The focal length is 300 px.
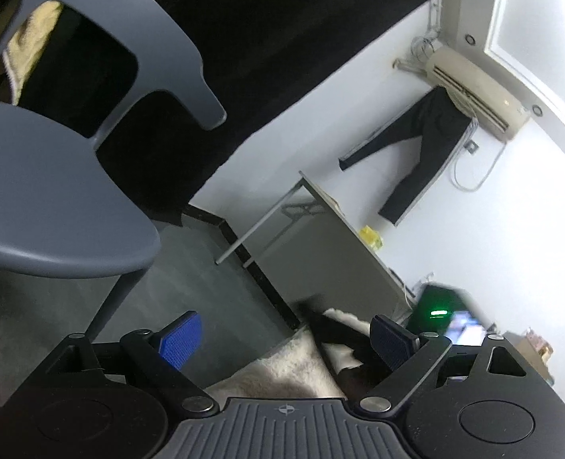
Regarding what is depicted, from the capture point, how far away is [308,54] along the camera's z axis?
137.8 cm

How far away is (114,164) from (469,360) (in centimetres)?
142.4

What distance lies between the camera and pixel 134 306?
3.280 ft

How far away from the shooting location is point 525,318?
4.661ft

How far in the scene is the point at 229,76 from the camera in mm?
1240

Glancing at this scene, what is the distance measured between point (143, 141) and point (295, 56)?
845 millimetres

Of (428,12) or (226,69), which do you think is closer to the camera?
(226,69)

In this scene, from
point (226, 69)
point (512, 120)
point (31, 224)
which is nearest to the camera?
point (31, 224)

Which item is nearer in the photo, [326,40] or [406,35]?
[326,40]

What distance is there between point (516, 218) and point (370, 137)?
1.167 metres

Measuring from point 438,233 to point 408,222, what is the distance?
21.3 centimetres

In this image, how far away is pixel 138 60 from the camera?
0.514 metres

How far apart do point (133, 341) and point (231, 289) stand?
1.702 metres

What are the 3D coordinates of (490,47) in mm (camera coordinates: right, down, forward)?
(1561, -1426, 1553)

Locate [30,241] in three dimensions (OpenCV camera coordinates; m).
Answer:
(-0.264, 0.007, 0.233)

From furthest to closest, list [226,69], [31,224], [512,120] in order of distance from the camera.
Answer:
[512,120] → [226,69] → [31,224]

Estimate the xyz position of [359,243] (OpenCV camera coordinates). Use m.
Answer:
(0.392, 0.067, 1.514)

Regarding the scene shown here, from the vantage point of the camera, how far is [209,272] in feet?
5.516

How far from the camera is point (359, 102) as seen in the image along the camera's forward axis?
2.121 m

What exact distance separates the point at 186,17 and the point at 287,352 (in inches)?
44.29

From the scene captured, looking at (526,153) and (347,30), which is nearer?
(347,30)

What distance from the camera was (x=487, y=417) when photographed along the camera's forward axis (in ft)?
0.149

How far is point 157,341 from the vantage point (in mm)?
96
